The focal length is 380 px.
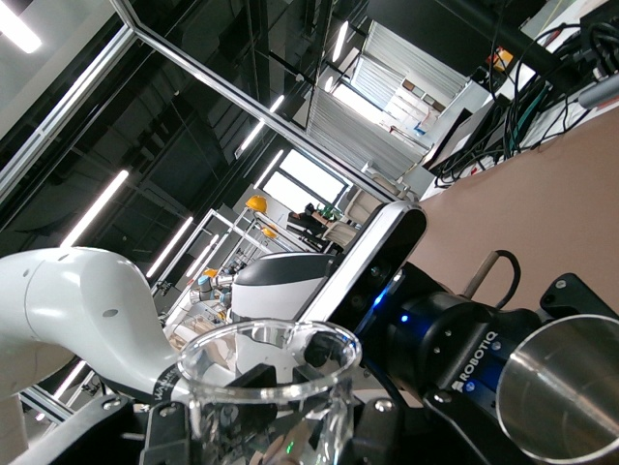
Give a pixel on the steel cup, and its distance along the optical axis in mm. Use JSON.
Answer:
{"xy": [567, 387], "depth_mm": 132}

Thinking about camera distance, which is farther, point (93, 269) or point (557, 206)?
point (557, 206)

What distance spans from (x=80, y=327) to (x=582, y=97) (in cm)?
75.8

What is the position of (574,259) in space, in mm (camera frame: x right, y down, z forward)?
(277, 26, 390)

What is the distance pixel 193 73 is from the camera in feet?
4.16

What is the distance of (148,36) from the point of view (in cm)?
124.1

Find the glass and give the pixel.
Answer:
(271, 387)

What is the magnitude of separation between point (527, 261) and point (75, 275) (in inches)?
20.74

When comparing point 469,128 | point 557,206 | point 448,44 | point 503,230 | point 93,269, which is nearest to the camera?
point 93,269

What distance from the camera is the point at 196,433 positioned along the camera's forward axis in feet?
0.31

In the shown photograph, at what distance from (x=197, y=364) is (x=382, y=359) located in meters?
0.13

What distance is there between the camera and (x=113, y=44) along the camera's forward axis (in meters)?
1.25

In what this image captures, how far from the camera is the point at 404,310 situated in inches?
8.36

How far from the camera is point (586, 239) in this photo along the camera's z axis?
39.1cm

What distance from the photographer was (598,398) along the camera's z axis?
12.8 cm

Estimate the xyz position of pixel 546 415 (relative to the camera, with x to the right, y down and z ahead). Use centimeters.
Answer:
(8.3, 6.4, 13.1)

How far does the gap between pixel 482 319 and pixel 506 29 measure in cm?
71.7

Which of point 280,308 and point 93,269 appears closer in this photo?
point 280,308

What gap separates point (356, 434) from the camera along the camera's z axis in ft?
0.32
